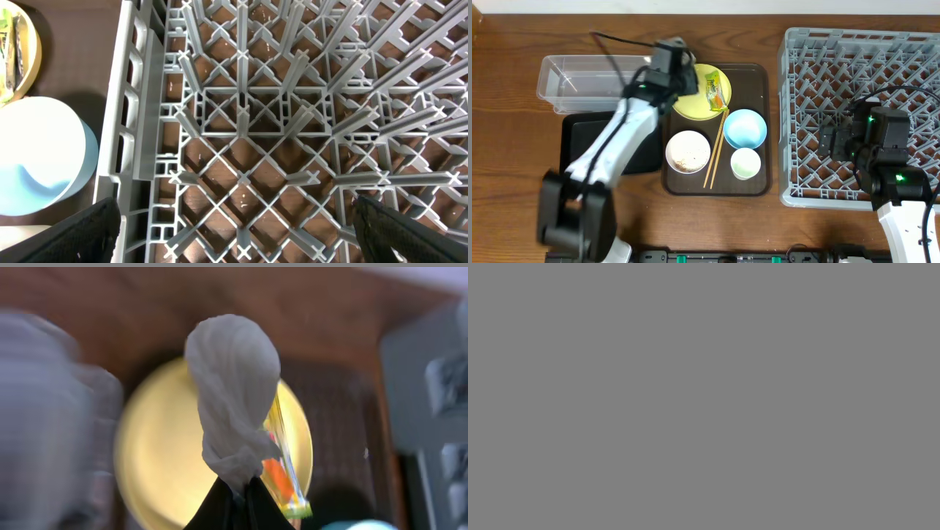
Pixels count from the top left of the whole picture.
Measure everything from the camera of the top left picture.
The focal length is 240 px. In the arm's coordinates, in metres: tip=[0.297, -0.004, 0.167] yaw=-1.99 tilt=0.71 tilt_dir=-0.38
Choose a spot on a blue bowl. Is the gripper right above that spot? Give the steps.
Blue bowl: pixel (37, 158)
Where the gripper would land: (237, 206)
Offset right in the image ≈ -0.237 m
Offset up in the image ≈ 0.052 m
Image right, in the arm's axes = (cos(yaw), sin(yaw)) = (cos(-1.99), sin(-1.99)) = (-0.407, -0.913)
Image up, in the arm's axes = (-sin(yaw), cos(yaw)) = (0.913, -0.407)
Move = offset right × image right + offset up × image up = -0.237 × (-0.407, -0.913) + 0.052 × (0.913, -0.407) = (0.144, 0.195) m
Goal = tip + move = (0.297, -0.004) + (0.144, 0.195) = (0.441, 0.191) m
Distance to move = √(0.144² + 0.195²) = 0.242 m
Lined up (within 0.02 m)? 0.242 ≥ 0.02, so no
